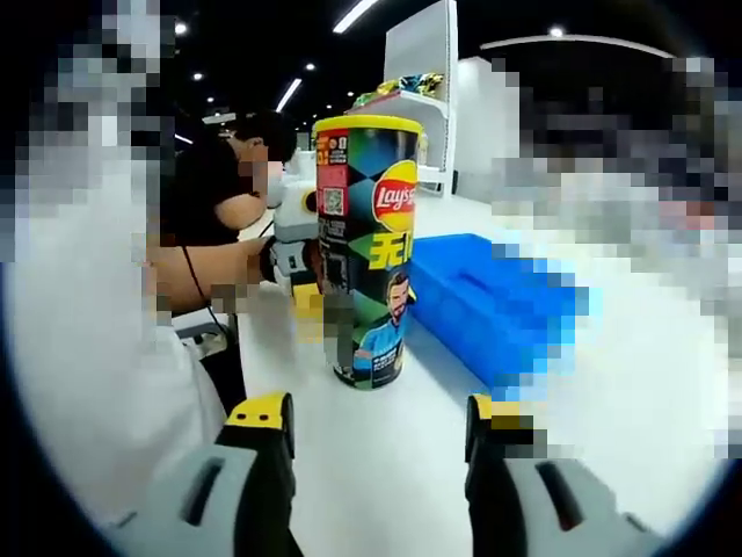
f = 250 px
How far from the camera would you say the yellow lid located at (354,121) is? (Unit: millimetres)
That's 106 mm.

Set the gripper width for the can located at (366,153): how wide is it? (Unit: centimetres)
5.7 cm, roughly.

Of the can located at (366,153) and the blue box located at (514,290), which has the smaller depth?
The can is the nearer one.

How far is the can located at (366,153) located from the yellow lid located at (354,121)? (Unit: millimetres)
About 19 mm, straight-line.

